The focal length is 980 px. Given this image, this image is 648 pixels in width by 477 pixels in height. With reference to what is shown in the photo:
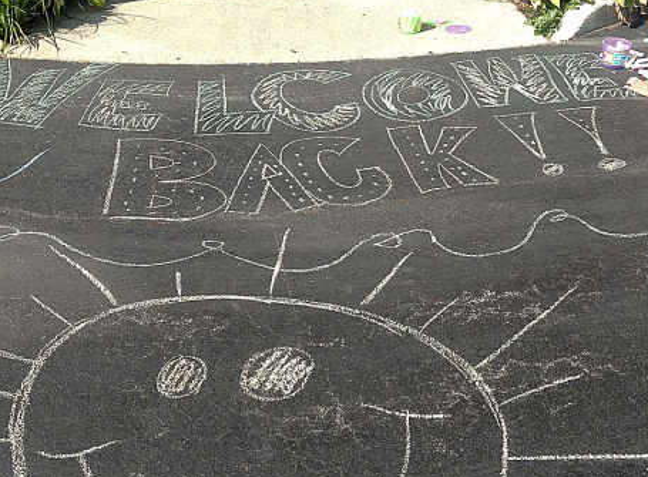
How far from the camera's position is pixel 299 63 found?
6.54 metres

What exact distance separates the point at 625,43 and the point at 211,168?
9.60 ft

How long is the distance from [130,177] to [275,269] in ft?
4.18

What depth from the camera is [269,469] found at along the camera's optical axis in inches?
124

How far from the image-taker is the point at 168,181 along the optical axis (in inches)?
200

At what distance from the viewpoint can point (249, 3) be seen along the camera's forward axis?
7.62 m

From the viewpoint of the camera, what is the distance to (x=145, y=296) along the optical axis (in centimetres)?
407

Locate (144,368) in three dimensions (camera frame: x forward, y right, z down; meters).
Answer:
(3.63, -0.66, 0.48)

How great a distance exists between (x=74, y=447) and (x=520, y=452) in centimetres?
146

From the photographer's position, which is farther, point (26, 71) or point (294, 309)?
point (26, 71)

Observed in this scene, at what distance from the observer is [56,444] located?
3271 mm

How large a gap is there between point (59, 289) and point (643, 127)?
10.8 feet

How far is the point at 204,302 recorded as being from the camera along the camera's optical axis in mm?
4020

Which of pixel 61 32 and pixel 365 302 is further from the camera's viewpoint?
pixel 61 32

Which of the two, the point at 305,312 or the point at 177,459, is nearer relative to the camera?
the point at 177,459

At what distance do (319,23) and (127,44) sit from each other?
55.0 inches

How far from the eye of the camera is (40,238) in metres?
4.57

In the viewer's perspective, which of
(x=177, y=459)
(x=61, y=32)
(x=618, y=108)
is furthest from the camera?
(x=61, y=32)

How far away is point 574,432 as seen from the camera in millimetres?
3233

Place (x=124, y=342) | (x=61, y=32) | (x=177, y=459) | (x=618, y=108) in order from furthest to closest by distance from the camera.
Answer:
(x=61, y=32)
(x=618, y=108)
(x=124, y=342)
(x=177, y=459)

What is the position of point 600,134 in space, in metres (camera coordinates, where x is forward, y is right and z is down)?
(5.40, 1.55, -0.58)

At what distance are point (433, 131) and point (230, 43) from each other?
78.1 inches

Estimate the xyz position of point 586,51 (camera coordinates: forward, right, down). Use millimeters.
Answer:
(6529, 1774, -1263)
